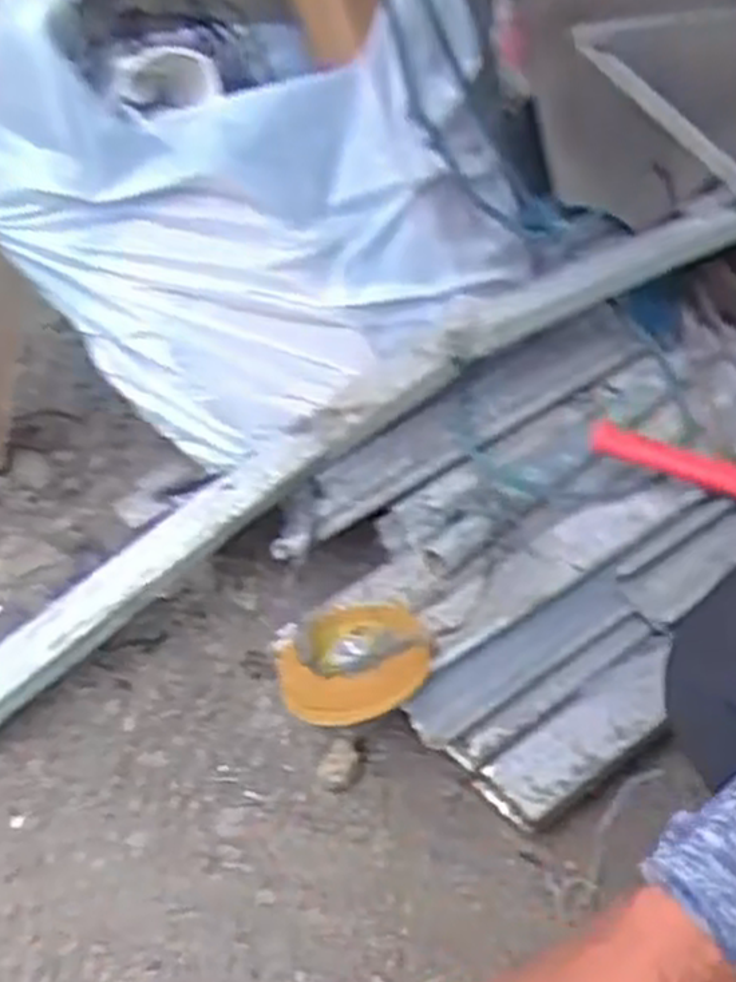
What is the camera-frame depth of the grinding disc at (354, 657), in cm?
75.9
